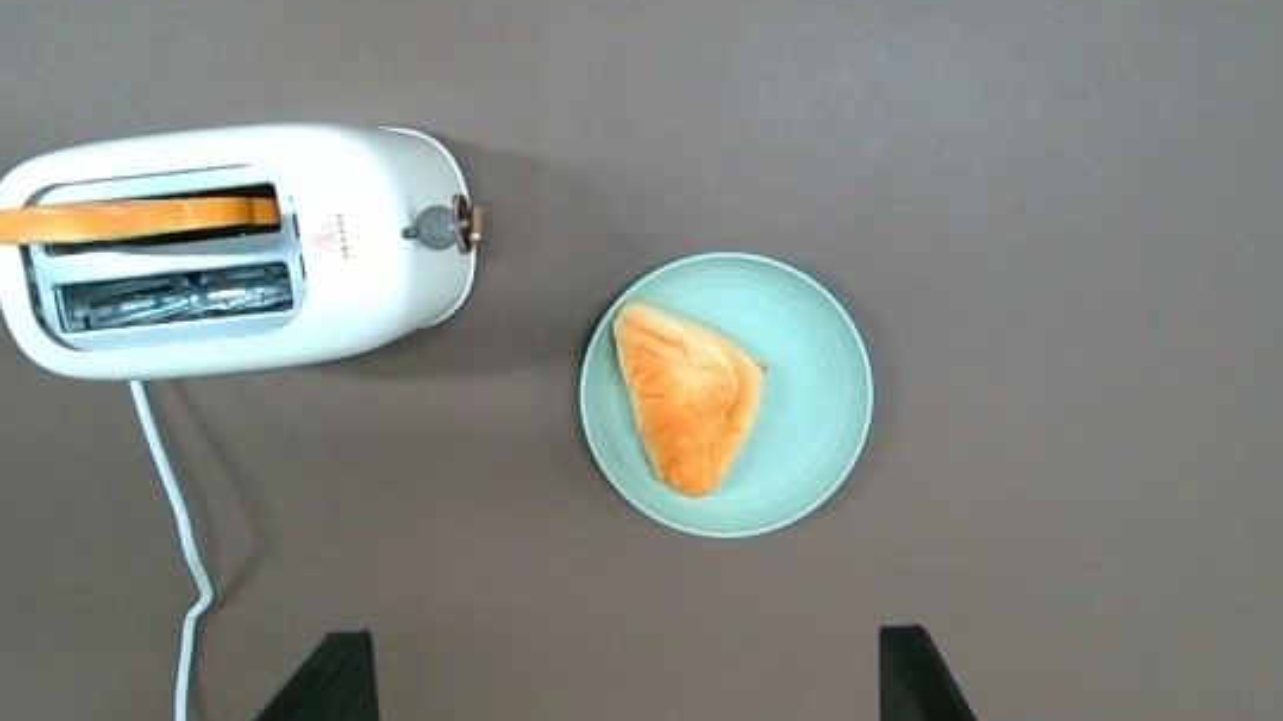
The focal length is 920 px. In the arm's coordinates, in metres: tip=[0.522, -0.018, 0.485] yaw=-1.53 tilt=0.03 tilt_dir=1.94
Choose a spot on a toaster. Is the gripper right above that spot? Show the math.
Toaster: pixel (279, 243)
Going straight down, the gripper lands at: (702, 292)
Gap right in the image: about -0.218 m
Gap up in the image: about 0.047 m
Image right, in the arm's axes = (cos(yaw), sin(yaw)) = (cos(-1.53), sin(-1.53)) = (0.041, -0.999)
Image up, in the arm's axes = (-sin(yaw), cos(yaw)) = (0.999, 0.041)
Move = gap right * image right + gap up * image up = -0.218 * (0.041, -0.999) + 0.047 * (0.999, 0.041) = (0.038, 0.220) m
New position = tip + move = (0.522, -0.018) + (0.038, 0.220) = (0.560, 0.202) m
Distance to move = sqrt(0.038^2 + 0.220^2) = 0.223 m
Lined up (within 0.02 m)? 0.223 >= 0.02, so no
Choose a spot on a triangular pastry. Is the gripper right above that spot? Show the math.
Triangular pastry: pixel (696, 391)
Going straight down, the gripper lands at: (702, 292)
Gap right in the image: about -0.003 m
Gap up in the image: about -0.060 m
Image right, in the arm's axes = (cos(yaw), sin(yaw)) = (cos(-1.53), sin(-1.53)) = (0.041, -0.999)
Image up, in the arm's axes = (-sin(yaw), cos(yaw)) = (0.999, 0.041)
Move = gap right * image right + gap up * image up = -0.003 * (0.041, -0.999) + (-0.060) * (0.999, 0.041) = (-0.060, 0.001) m
New position = tip + move = (0.522, -0.018) + (-0.060, 0.001) = (0.462, -0.017) m
Distance to move = sqrt((-0.060)^2 + 0.001^2) = 0.060 m
Lined up (within 0.02 m)? 0.060 >= 0.02, so no
